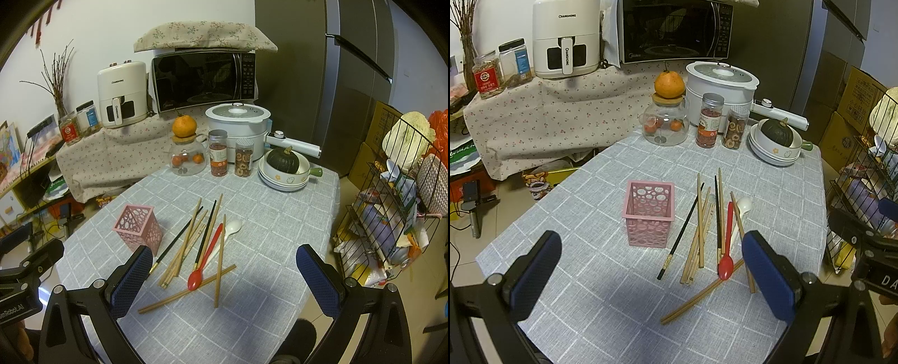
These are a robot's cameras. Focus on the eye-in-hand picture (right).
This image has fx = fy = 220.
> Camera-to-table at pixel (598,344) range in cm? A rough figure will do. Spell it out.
twenty-four centimetres
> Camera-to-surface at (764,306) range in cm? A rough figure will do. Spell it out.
thirty-one centimetres
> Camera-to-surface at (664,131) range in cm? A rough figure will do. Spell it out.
fifty-seven centimetres
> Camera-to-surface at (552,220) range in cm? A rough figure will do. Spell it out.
thirty-eight centimetres
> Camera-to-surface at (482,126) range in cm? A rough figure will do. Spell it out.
forty-seven centimetres
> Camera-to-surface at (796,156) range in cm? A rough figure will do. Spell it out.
fifty-five centimetres
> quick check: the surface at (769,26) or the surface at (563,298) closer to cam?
the surface at (563,298)
